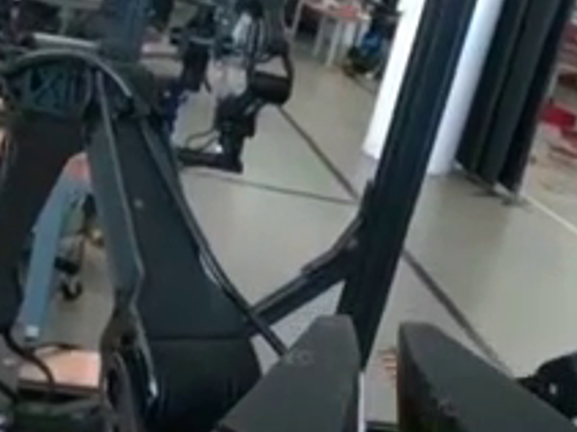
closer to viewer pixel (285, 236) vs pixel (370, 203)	pixel (370, 203)
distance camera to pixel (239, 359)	17.7 in
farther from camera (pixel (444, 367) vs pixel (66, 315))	pixel (66, 315)
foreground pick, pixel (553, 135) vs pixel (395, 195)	pixel (395, 195)
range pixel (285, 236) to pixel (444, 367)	155.5 in
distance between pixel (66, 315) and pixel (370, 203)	91.0 in
